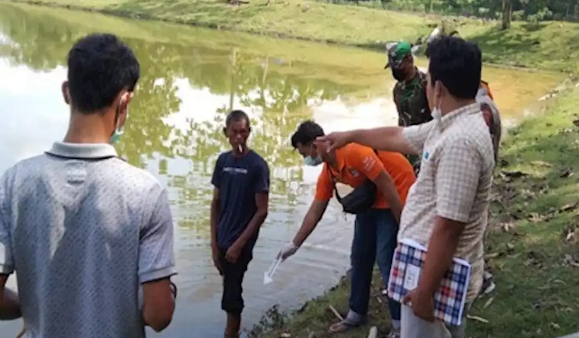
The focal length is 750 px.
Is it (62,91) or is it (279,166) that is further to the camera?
(279,166)

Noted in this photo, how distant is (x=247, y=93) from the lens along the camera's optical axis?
62.3 feet

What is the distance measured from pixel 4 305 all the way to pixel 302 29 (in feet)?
115

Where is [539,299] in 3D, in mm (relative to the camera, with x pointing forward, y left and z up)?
(5430, -1849, -965)

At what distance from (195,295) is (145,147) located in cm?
566

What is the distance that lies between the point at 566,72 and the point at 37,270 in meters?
27.2

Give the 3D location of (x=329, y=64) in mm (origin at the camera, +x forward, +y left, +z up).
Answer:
(26538, -1404, 3683)

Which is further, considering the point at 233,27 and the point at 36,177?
the point at 233,27

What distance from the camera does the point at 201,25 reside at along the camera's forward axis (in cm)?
3889

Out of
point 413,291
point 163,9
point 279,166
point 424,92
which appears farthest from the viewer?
point 163,9

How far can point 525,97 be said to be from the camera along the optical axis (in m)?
20.4

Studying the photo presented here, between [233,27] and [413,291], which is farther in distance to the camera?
[233,27]

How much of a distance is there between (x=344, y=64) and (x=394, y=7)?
23.4m

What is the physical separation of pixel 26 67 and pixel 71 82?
20295mm

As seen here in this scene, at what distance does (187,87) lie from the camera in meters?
19.5

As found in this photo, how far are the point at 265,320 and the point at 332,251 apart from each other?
2.03 metres

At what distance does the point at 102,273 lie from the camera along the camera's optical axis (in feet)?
7.46

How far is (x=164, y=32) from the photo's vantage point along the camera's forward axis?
1364 inches

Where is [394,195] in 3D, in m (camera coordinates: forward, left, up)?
(4.68, -0.66, -0.17)

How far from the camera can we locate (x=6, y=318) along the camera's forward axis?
2445mm

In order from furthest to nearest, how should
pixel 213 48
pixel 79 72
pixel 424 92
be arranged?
pixel 213 48, pixel 424 92, pixel 79 72

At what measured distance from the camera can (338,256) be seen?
26.7 feet

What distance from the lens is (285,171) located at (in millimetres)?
11234
